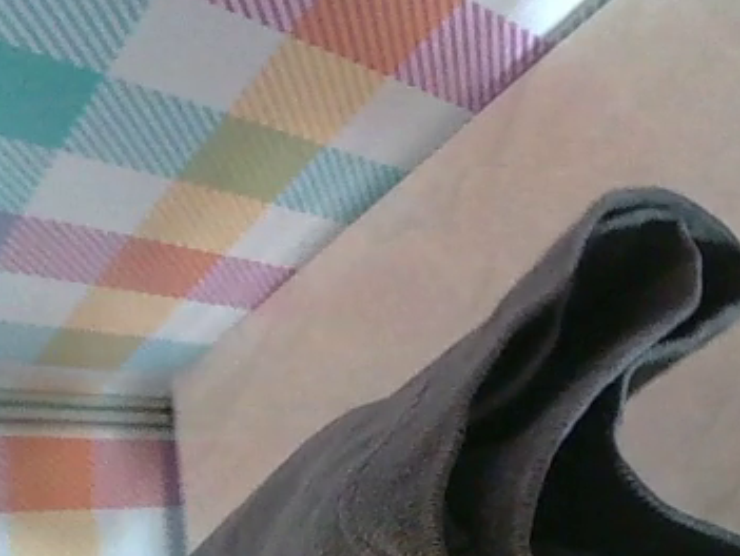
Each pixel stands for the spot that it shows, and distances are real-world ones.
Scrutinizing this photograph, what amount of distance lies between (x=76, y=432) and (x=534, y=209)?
2.183 ft

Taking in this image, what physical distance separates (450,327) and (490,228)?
0.084 meters

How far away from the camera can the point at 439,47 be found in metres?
0.608

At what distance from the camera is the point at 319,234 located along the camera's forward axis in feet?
2.608

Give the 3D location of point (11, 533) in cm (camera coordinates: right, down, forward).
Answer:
(-37.4, 27.2, 91.4)

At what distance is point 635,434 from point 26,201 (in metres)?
0.495

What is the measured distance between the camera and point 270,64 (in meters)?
0.600

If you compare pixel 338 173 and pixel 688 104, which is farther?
pixel 338 173

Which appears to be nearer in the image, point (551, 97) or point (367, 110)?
point (551, 97)

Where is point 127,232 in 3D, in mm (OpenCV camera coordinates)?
(-204, -38, 744)

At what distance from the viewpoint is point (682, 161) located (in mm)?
499

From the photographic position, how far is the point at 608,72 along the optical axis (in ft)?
1.834

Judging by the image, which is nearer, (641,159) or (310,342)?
(641,159)

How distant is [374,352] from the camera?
0.721 m

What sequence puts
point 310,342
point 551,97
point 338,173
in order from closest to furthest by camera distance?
point 551,97, point 338,173, point 310,342

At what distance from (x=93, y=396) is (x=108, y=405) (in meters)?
0.021

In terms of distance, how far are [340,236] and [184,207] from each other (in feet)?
0.475

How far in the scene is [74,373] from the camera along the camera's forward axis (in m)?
0.961

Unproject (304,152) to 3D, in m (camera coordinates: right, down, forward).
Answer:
(-0.050, -0.101, 0.689)

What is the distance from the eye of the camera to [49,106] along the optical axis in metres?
0.604

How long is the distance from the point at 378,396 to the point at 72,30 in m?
0.355

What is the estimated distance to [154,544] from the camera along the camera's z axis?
0.993 metres

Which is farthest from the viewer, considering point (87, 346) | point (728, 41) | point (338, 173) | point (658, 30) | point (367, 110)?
point (87, 346)
